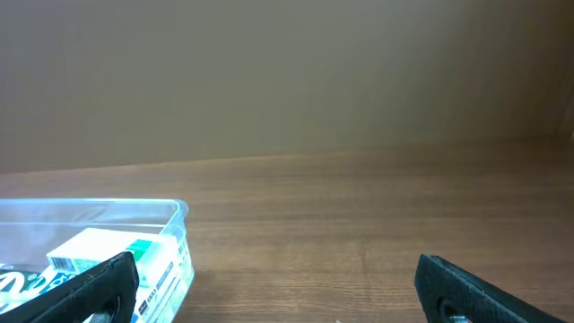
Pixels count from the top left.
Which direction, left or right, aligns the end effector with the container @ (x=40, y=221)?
left
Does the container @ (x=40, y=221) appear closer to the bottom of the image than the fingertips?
no
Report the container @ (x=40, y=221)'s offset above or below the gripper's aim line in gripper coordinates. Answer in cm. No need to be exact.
13 cm down
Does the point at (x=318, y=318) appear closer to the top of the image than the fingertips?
no
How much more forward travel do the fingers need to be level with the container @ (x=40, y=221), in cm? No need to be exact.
20 cm
